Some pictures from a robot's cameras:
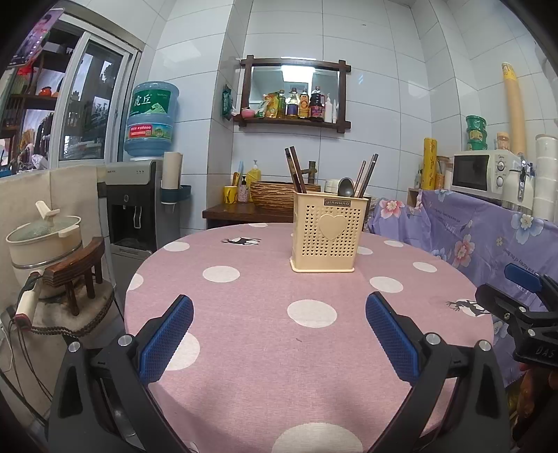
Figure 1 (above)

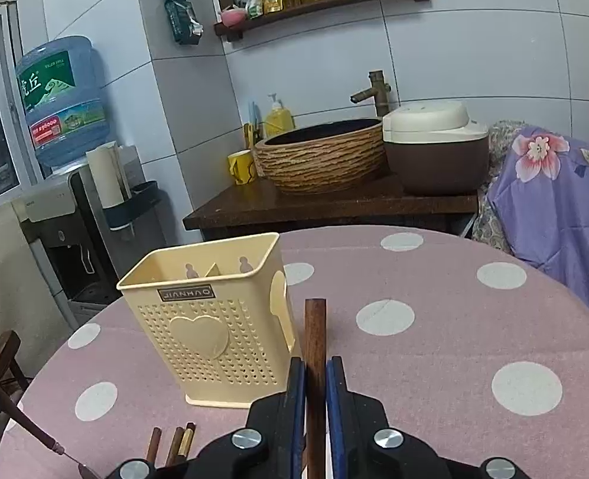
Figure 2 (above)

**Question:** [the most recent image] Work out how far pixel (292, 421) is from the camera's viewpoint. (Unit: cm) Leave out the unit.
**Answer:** 8

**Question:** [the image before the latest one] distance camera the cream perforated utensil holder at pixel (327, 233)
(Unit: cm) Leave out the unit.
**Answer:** 40

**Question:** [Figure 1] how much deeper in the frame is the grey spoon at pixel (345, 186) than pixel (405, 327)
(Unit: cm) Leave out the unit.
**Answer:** 35

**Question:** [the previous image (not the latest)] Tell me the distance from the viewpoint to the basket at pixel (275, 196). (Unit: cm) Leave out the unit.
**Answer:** 101

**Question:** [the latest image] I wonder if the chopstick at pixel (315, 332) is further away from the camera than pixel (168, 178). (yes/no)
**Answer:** No.

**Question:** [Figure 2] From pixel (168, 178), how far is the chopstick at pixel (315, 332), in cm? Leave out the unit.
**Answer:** 104

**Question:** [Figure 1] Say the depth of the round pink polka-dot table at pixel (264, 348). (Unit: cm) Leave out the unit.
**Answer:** 22

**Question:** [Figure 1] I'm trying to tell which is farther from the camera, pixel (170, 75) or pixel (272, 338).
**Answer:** pixel (170, 75)

